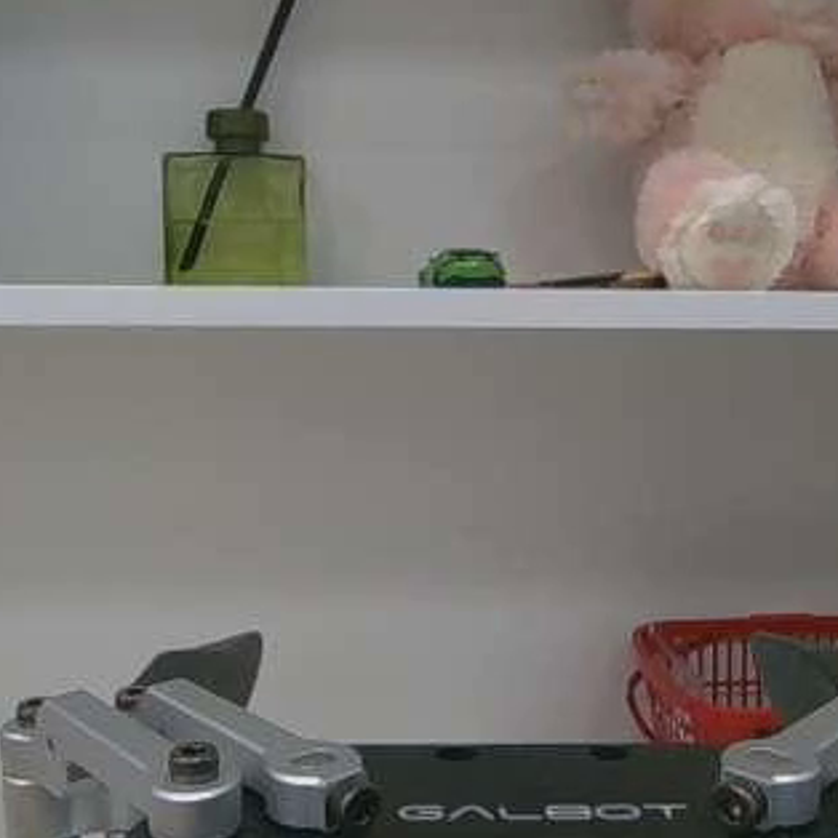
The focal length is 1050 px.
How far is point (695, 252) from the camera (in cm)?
53.2
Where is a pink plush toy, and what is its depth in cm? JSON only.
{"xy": [751, 97], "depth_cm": 61.8}
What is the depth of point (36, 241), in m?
0.694
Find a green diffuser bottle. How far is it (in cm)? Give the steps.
Pixel: (233, 204)
Edges: (164, 196), (305, 196)
Apparent size = 305 - 164 = 141 px
True size ≈ 8.9 cm
Distance = focal length × true size / apparent size = 1050 × 8.9 / 141 = 66.3 cm
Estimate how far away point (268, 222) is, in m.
0.674
